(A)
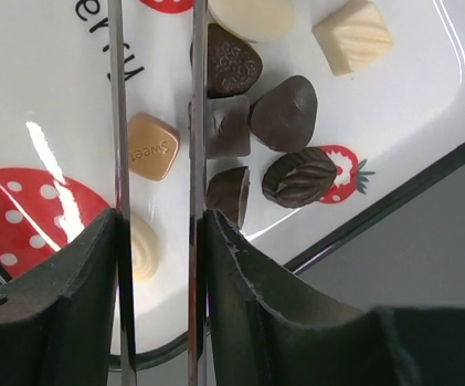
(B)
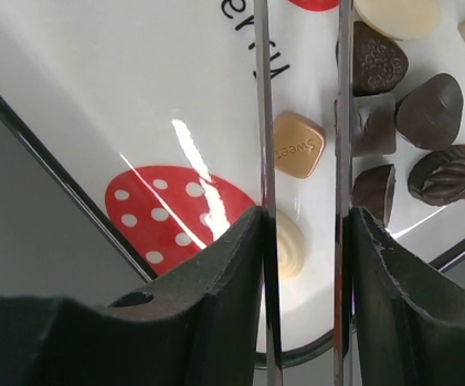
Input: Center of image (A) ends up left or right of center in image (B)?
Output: Right
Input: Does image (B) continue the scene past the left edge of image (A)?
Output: Yes
